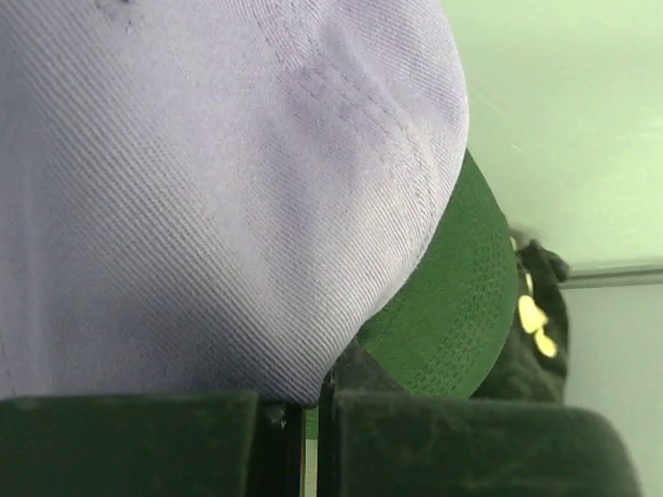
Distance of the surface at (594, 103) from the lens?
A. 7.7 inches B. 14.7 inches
B. 14.7 inches
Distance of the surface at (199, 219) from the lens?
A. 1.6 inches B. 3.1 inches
B. 3.1 inches
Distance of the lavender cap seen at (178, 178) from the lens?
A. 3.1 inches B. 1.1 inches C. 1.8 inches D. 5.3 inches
A. 3.1 inches
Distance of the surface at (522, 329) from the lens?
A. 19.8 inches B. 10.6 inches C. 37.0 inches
A. 19.8 inches
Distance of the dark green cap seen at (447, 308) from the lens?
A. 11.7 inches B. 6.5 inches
B. 6.5 inches
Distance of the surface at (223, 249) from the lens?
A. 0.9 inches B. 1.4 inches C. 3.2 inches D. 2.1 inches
C. 3.2 inches
